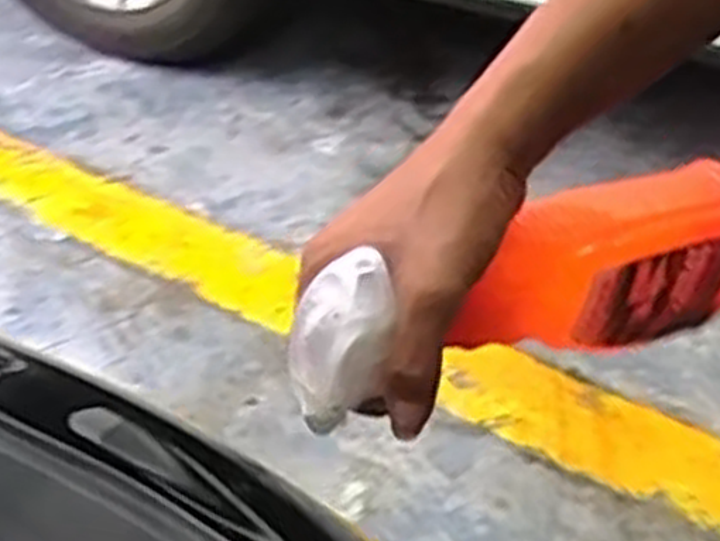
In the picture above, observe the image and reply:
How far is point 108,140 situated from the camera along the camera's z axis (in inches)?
78.60

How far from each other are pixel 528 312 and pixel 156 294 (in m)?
1.276

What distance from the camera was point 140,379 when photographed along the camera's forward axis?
1.623 m

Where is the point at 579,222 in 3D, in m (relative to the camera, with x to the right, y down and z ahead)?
(0.106, -0.023, 0.524)

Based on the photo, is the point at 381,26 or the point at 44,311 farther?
the point at 381,26

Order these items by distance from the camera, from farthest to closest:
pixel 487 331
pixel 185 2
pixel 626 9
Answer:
pixel 185 2
pixel 487 331
pixel 626 9

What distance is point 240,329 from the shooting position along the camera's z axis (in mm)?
1667

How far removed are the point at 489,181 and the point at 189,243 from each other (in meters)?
1.384

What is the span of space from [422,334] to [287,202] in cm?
144.7

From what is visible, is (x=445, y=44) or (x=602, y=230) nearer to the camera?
(x=602, y=230)

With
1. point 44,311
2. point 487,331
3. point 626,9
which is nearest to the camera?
point 626,9

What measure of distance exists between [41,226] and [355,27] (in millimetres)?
698

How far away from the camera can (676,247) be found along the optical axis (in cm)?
54.4

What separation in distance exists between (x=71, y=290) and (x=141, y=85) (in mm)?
546

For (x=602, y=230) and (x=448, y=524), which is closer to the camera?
(x=602, y=230)

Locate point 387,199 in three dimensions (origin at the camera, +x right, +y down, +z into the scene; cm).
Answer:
(1.2, -3.0, 46.0)

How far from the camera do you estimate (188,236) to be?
1807 millimetres

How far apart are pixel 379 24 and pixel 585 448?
0.953 m

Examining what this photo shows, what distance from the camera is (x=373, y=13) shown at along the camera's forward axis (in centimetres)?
205.8

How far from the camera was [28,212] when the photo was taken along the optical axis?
6.077ft

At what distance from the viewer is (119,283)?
68.50 inches

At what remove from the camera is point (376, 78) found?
2120mm

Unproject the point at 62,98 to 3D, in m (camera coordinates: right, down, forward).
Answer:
(-0.568, -0.330, 2.082)
